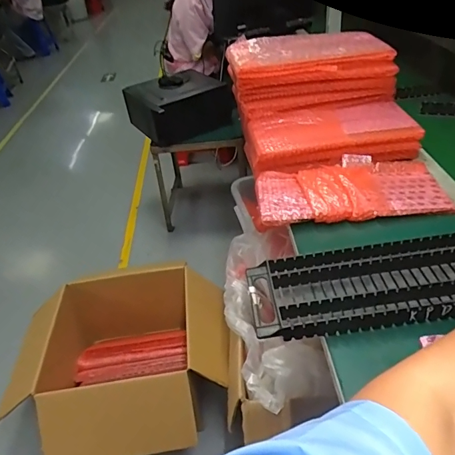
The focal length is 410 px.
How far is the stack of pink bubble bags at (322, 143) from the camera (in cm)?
91.5
